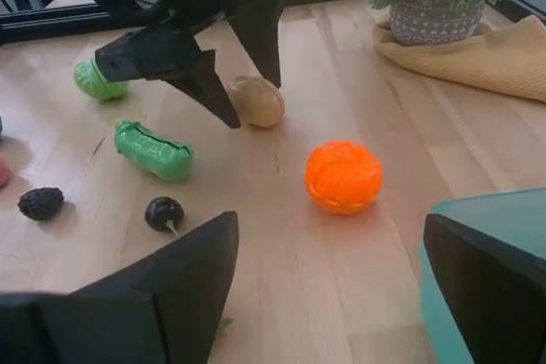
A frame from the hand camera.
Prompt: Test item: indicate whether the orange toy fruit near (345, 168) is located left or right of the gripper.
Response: right

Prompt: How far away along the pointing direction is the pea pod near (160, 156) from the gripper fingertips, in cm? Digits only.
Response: 14.2

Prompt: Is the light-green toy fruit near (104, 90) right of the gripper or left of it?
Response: left

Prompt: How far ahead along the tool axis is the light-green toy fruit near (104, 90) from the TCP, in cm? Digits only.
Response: 25.3

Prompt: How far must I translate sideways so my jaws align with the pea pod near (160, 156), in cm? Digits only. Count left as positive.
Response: +11.8

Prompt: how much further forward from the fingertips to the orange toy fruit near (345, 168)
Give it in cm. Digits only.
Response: 10.5

